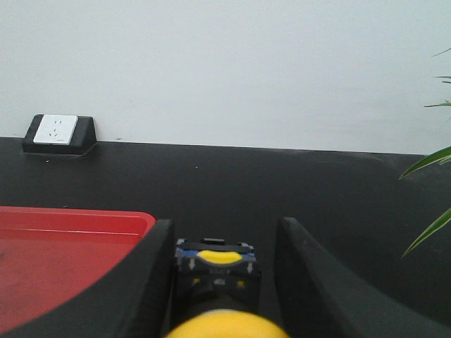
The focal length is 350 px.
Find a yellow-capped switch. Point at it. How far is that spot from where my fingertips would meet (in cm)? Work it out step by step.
Where the fingertips would meet: at (227, 246), depth ≈ 12.0 cm
Yellow-capped switch: at (216, 257), depth ≈ 10.8 cm
Ahead = object depth − fingertip depth = 10.8 − 12.0 = -1.2 cm
Right of the fingertips ≈ -0.3 cm
Down from the fingertips ≈ 0.0 cm
Distance = √(ahead² + right² + down²) = √((-1.2)² + (-0.3)² + 0.0²) = 1.2 cm
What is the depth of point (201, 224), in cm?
61.1
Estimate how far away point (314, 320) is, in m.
0.077
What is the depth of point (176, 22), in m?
0.788
